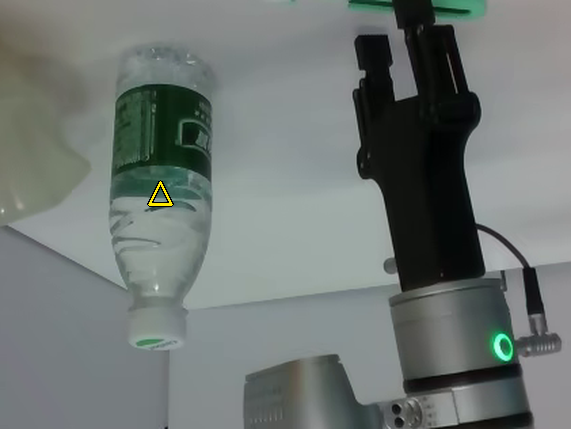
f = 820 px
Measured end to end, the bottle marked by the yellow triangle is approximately 18.0 centimeters.
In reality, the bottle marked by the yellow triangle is 5.8 centimeters wide.
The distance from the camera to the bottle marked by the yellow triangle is 46.4 centimeters.
